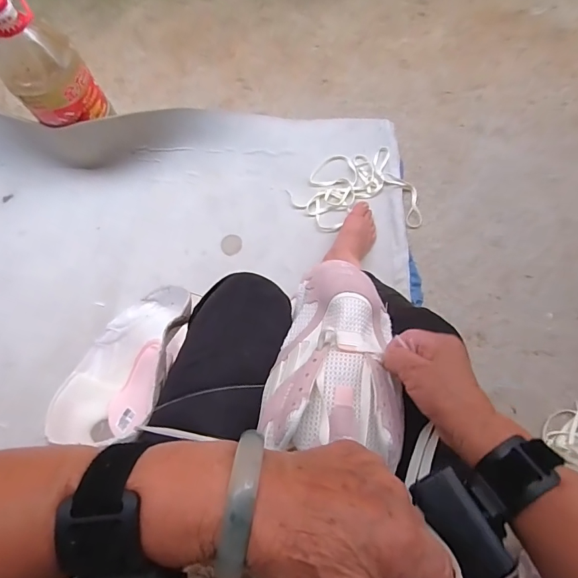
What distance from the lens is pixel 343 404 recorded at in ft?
1.17

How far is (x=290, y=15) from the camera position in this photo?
3.546 feet

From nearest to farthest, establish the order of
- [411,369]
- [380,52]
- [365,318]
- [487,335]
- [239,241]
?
1. [411,369]
2. [365,318]
3. [487,335]
4. [239,241]
5. [380,52]

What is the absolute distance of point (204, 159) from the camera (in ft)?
3.12

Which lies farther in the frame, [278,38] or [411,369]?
[278,38]

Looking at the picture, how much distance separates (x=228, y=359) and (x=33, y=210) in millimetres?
794

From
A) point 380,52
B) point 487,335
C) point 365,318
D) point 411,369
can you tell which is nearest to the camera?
point 411,369

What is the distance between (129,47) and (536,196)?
107.3 cm

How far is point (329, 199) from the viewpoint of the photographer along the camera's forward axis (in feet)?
2.95

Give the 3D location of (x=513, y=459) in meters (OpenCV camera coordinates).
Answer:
(0.149, 0.113, 0.267)

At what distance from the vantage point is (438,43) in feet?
3.28

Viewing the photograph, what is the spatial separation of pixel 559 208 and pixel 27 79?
3.660ft

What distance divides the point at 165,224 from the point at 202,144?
0.21 metres

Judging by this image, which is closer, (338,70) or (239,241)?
(239,241)

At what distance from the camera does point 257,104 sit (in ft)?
3.37

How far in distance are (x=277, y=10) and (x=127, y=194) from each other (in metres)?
0.65

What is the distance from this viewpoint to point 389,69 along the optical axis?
39.77 inches

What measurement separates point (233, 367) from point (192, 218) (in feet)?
1.95

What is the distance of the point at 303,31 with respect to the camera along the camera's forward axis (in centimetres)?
107.0

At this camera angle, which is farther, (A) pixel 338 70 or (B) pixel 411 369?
(A) pixel 338 70

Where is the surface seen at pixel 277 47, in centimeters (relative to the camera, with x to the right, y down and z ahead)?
(-2.9, -63.8, 106.4)

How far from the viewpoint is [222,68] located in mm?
1046

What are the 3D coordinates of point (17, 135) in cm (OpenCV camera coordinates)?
(-62.0, -35.2, 92.2)
